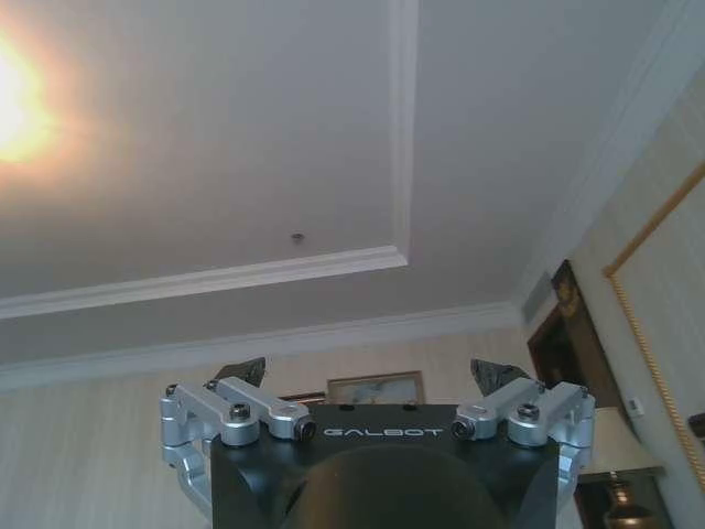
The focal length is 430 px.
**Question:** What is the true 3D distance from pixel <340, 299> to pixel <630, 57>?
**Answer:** Roughly 2.42 m.

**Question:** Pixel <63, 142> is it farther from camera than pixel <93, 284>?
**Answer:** no

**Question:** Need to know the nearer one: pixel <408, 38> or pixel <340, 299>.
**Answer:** Looks like pixel <408, 38>.

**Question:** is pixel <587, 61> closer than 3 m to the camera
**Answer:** yes

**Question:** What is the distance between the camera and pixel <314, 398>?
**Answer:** Pixel <314, 398> sits about 3.57 m away.

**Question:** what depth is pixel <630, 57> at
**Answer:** Around 1.80 m.

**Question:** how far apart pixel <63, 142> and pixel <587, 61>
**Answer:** ~2.40 m

